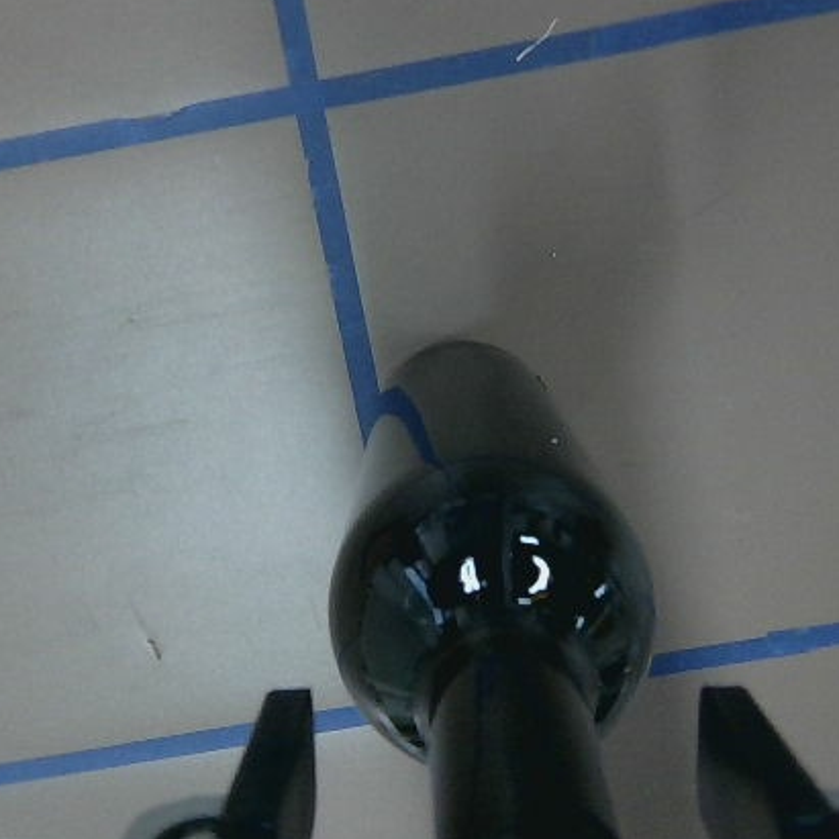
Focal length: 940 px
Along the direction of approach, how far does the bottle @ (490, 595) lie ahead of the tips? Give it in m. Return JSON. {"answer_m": 0.023}
